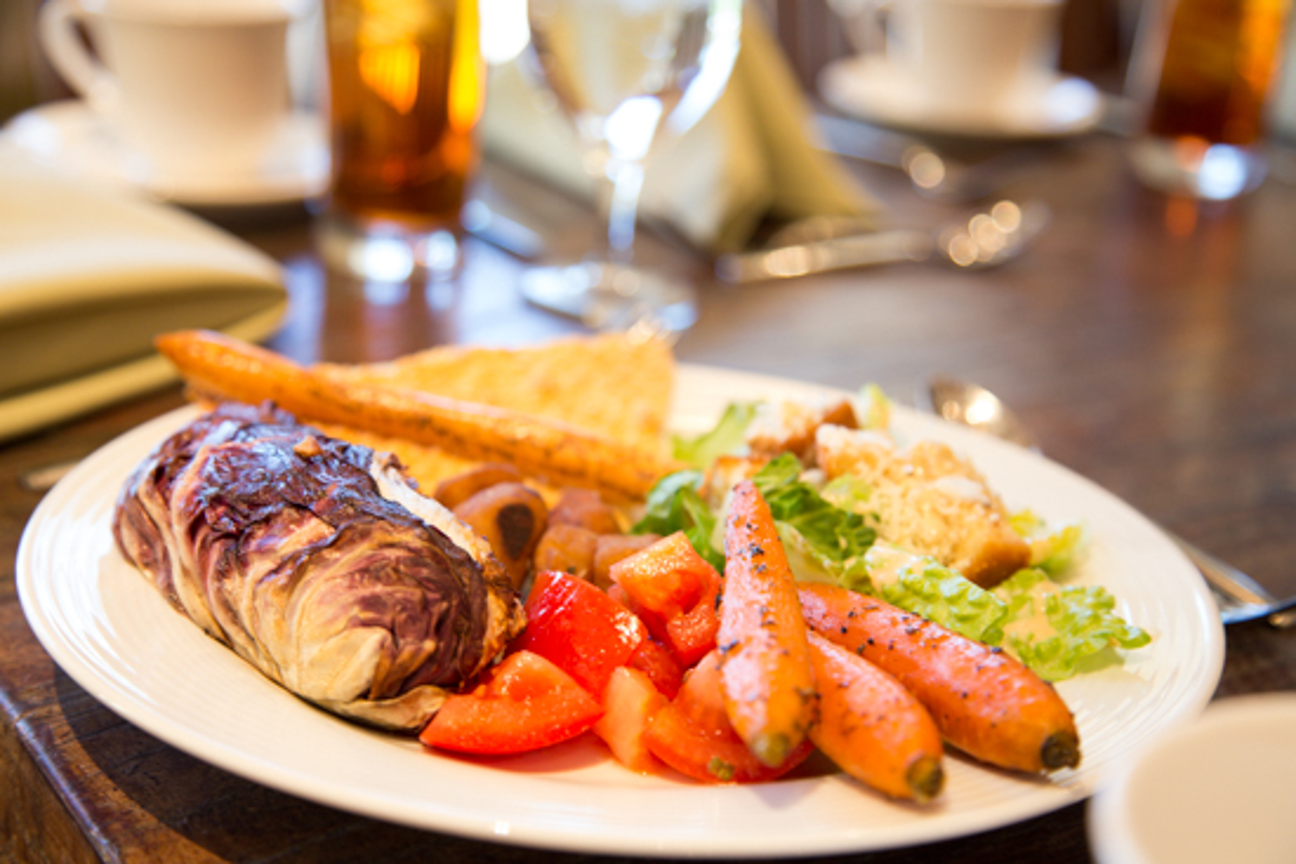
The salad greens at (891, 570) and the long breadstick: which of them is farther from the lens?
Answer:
I think the long breadstick.
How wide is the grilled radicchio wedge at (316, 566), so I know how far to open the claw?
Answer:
My estimate is 4.5 cm.
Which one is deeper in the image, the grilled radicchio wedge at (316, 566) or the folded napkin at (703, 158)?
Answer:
Looks like the folded napkin.
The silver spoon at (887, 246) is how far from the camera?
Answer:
Roughly 64.0 cm from the viewpoint.
